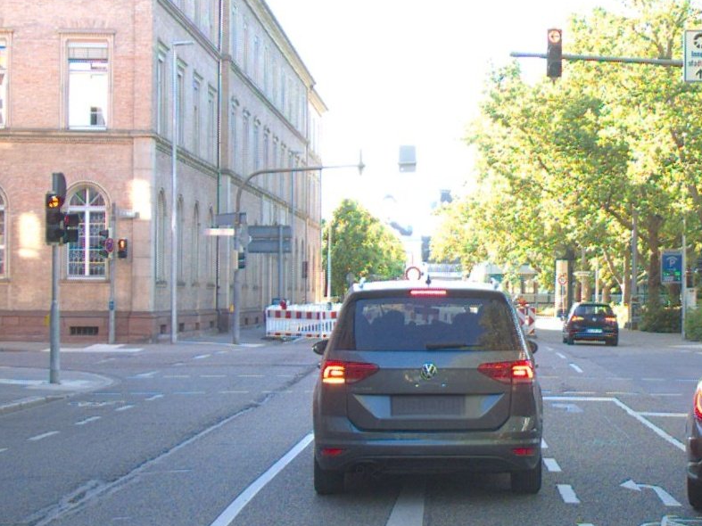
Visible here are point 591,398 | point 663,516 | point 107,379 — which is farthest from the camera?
point 107,379

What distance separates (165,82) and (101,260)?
19.0 ft

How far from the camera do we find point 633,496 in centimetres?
1100

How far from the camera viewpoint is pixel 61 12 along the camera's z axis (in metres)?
43.9

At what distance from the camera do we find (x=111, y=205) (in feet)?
143

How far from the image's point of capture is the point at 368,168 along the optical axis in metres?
47.2

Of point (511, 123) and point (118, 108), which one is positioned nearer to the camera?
point (118, 108)

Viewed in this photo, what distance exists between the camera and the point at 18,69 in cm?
4394

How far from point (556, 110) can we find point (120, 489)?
200 feet

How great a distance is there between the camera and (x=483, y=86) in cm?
6993

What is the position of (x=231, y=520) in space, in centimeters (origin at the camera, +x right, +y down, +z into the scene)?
(-82, 170, 1007)

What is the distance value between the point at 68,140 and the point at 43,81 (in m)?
1.83

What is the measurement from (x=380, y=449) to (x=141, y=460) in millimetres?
4277

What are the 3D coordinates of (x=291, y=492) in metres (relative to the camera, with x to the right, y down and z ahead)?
(-0.47, 1.72, 11.41)

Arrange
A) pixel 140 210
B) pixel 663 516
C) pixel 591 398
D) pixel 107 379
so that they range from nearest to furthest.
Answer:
1. pixel 663 516
2. pixel 591 398
3. pixel 107 379
4. pixel 140 210

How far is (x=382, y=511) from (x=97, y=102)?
35258 mm

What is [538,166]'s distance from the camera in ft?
233

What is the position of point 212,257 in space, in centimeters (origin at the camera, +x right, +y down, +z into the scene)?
(-518, -20, 5504)

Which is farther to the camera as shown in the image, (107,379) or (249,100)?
(249,100)

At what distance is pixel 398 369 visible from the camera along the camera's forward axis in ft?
34.5

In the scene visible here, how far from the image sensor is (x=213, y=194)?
54.6 meters

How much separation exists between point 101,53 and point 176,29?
13.6 feet
